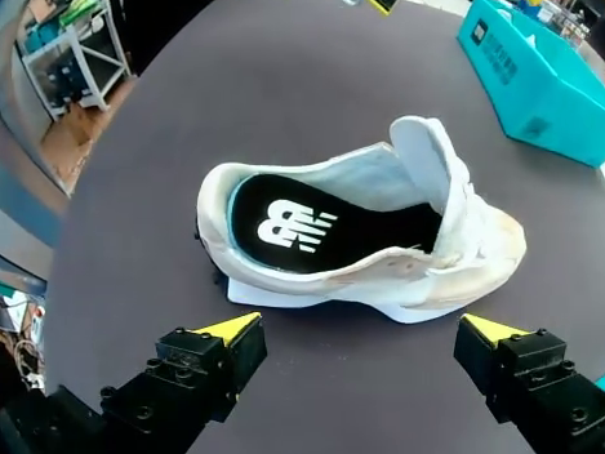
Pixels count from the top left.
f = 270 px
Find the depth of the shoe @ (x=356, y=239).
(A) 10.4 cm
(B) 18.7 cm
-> B
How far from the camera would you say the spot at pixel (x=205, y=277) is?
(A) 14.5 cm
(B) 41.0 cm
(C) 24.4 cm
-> C
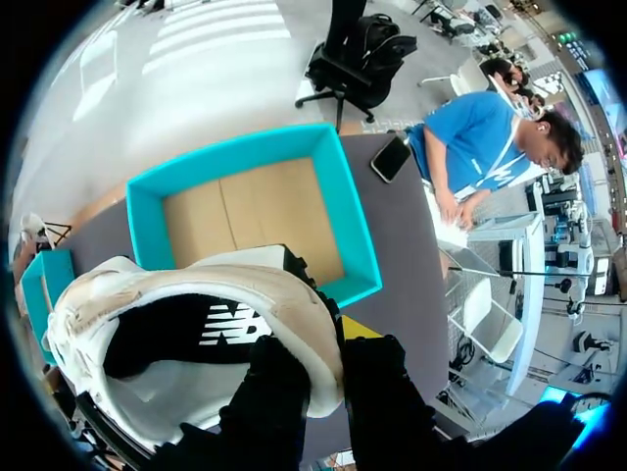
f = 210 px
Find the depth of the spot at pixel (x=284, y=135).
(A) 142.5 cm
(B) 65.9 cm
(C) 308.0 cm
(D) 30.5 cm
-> D
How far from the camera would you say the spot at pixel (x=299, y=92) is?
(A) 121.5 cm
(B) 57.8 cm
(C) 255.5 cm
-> A
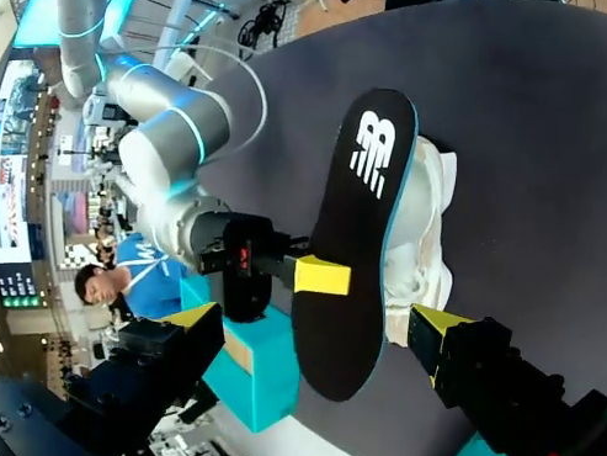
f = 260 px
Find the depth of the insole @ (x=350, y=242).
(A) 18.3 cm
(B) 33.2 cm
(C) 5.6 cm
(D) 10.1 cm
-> A
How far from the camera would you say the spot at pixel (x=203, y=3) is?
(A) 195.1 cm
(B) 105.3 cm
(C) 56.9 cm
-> A
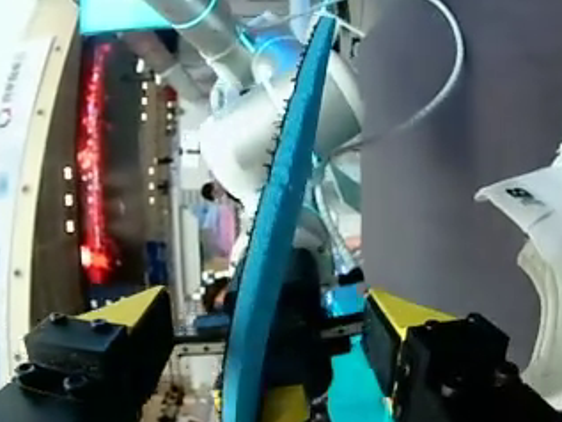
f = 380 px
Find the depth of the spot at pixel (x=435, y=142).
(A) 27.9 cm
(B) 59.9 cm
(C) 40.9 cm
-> B
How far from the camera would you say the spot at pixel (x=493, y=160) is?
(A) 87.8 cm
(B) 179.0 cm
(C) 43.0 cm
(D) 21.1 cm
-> C
